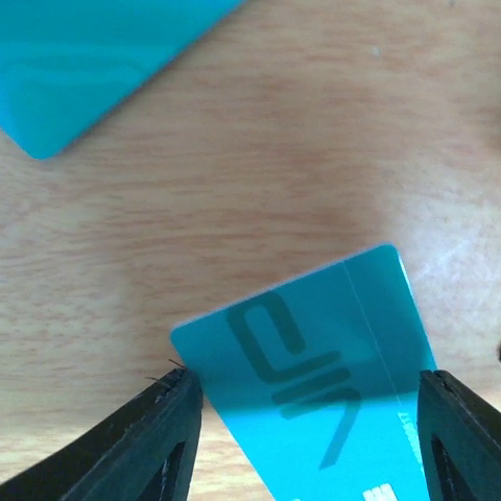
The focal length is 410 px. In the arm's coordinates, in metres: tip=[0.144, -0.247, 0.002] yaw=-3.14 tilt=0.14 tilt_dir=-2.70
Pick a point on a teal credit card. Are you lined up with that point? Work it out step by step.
Teal credit card: pixel (308, 365)
Spot straight below the gripper: (308, 388)
Offset right in the image ~ 0.000 m
Offset up in the image ~ 0.006 m
Image right, in the arm's axes = (cos(yaw), sin(yaw)) = (cos(-3.14), sin(-3.14)) = (-1.000, -0.002)
Image up, in the arm's axes = (-sin(yaw), cos(yaw)) = (0.002, -1.000)
Move = offset right * image right + offset up * image up = 0.000 * (-1.000, -0.002) + 0.006 * (0.002, -1.000) = (0.000, -0.006) m
New position = tip + move = (0.144, -0.247) + (0.000, -0.006) = (0.144, -0.253) m
Distance to move = sqrt(0.000**2 + (-0.006)**2) = 0.006 m
Lined up (within 0.02 m)? 0.006 < 0.02, so yes
